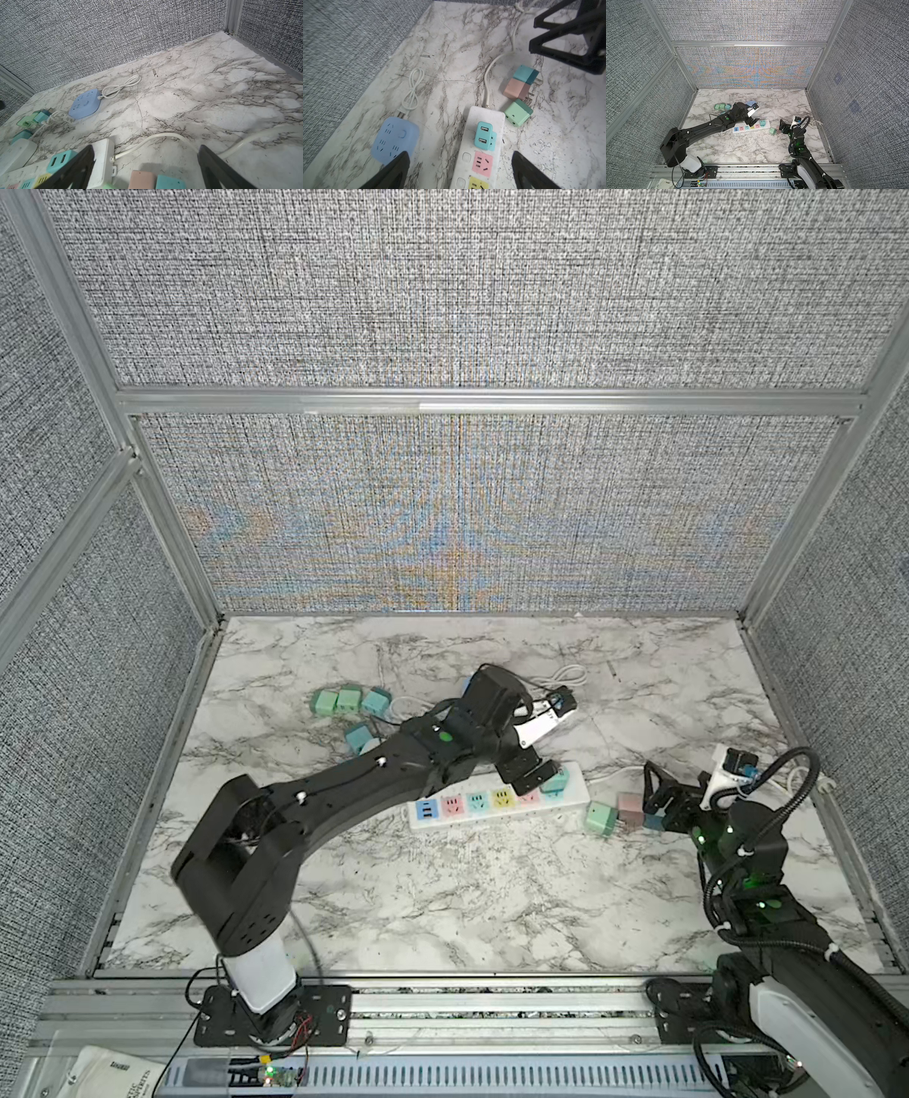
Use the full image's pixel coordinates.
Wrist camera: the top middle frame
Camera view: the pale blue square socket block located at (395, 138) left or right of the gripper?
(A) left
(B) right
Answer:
(A)
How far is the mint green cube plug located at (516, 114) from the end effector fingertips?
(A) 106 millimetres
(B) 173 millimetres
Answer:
(B)
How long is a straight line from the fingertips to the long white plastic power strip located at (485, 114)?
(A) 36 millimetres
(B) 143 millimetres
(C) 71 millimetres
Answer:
(B)
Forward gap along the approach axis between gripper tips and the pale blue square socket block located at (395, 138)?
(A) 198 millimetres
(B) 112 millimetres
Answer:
(B)
